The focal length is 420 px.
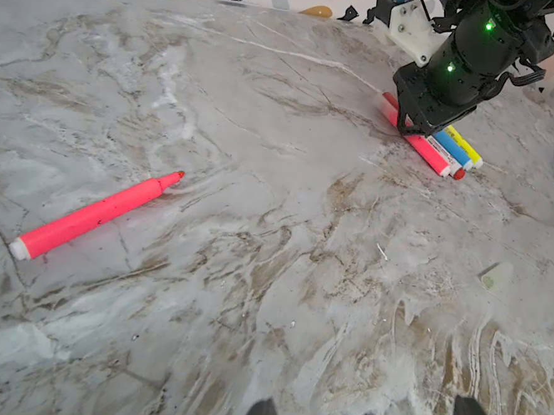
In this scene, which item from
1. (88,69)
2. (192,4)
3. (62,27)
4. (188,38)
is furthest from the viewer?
(192,4)

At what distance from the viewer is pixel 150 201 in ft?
1.192

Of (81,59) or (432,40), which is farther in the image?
(81,59)

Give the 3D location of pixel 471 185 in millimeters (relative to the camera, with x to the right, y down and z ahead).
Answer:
(235, -24, 472)

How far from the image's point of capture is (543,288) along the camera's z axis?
396mm

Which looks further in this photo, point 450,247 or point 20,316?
point 450,247

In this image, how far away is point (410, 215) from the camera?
0.419 metres

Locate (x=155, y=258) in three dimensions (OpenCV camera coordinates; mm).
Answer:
(-82, 33, 335)

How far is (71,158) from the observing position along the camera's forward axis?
14.67 inches

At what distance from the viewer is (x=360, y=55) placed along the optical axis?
59.7 cm

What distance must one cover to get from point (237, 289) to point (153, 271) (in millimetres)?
59

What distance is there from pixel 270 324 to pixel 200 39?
342mm

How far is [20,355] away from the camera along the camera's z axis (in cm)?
28.2

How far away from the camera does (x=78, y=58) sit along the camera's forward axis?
1.471 ft

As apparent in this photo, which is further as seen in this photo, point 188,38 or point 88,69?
point 188,38

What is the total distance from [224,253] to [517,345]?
0.264 meters

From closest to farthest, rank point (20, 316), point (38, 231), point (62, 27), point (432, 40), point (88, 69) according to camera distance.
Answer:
point (20, 316), point (38, 231), point (432, 40), point (88, 69), point (62, 27)

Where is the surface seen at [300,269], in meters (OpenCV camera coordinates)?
(0.023, 0.047, 0.353)

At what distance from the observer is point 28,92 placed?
0.406 metres

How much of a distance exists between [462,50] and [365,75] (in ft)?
0.789

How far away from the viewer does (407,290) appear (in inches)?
14.23

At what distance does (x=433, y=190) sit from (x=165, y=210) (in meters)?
0.276
